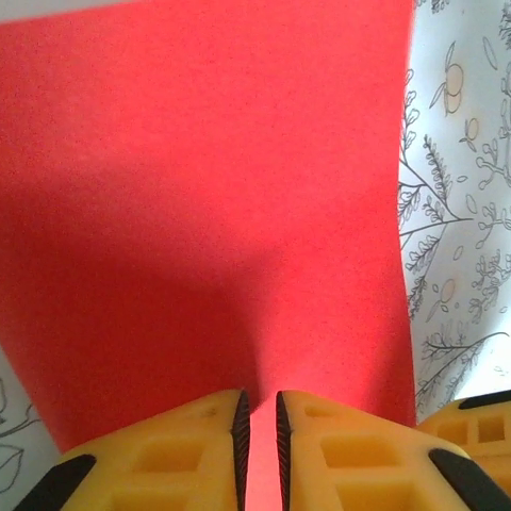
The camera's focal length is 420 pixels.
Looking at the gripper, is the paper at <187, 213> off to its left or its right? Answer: left
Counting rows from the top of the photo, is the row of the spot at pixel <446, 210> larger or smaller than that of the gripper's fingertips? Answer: smaller
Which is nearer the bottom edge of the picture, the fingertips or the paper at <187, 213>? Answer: the fingertips
